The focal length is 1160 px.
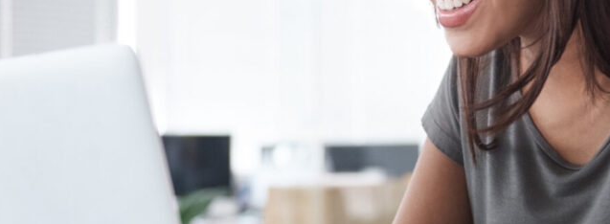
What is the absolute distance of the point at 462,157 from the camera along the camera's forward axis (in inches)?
49.3

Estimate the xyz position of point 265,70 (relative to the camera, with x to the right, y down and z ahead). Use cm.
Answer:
(-12, -13, 372)

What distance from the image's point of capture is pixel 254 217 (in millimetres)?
4840

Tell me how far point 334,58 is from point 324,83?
88 mm

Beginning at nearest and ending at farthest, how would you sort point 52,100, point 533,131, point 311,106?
point 52,100, point 533,131, point 311,106

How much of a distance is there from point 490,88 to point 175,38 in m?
2.68

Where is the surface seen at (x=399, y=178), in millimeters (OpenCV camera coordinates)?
(321, 225, 3929)

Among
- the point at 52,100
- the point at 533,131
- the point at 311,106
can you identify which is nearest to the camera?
the point at 52,100

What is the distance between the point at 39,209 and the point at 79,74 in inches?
4.1

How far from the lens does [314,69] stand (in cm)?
372

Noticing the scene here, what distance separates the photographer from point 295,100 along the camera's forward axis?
3.72 meters

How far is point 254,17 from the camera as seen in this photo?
149 inches

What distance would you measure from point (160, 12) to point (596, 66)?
111 inches

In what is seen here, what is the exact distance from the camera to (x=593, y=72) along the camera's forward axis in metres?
1.10

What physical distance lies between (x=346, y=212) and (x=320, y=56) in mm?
505

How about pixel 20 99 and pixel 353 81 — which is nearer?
pixel 20 99

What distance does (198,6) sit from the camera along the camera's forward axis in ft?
12.6

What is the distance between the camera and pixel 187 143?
404 cm

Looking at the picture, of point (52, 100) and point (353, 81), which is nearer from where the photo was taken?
point (52, 100)

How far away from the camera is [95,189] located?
2.29 ft

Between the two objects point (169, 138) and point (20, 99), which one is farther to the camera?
point (169, 138)

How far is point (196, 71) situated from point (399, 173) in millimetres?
771

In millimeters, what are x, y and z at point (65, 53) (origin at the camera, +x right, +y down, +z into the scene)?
(-146, -36, 724)
